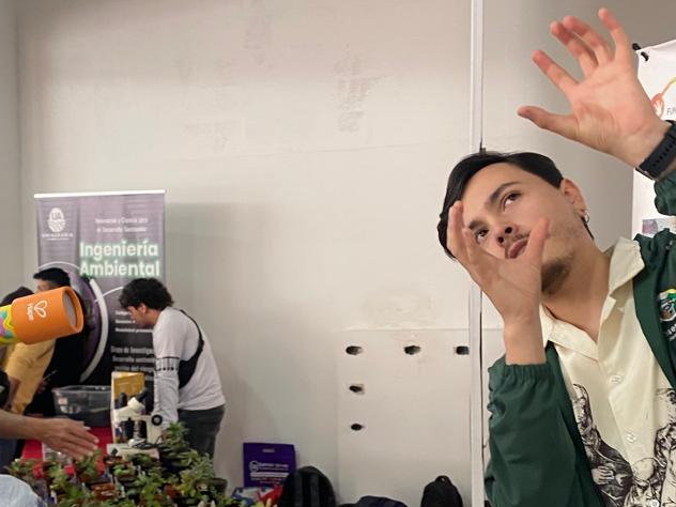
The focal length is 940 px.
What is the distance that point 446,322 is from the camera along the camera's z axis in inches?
218

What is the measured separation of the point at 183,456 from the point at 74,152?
368cm

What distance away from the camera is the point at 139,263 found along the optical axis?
19.0 feet

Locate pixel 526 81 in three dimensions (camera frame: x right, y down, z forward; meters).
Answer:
(1.06, -0.96, 5.34)

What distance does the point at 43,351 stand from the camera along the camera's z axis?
18.5 ft

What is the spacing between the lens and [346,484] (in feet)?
18.3

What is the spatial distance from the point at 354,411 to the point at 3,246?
2752mm

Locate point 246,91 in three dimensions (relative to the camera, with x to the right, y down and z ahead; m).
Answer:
(-0.58, -1.02, 6.02)

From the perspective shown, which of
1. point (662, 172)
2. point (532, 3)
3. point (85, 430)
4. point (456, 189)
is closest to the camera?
point (662, 172)

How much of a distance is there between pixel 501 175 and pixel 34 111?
576cm

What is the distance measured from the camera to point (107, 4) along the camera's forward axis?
640cm

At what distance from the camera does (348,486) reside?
557cm

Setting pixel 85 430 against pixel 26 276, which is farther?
pixel 26 276

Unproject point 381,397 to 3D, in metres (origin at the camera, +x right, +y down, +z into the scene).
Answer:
(0.25, 0.85, 5.50)

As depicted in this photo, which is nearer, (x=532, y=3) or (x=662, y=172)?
(x=662, y=172)

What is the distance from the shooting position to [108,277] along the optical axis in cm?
589

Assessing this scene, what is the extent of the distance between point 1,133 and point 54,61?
0.61m

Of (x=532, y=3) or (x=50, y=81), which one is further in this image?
(x=50, y=81)

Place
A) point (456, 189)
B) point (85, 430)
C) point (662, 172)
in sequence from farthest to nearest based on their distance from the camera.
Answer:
point (85, 430) > point (456, 189) > point (662, 172)

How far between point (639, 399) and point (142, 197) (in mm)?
4794

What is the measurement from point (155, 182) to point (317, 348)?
157 centimetres

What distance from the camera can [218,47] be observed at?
6.10 meters

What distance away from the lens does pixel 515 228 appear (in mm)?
1402
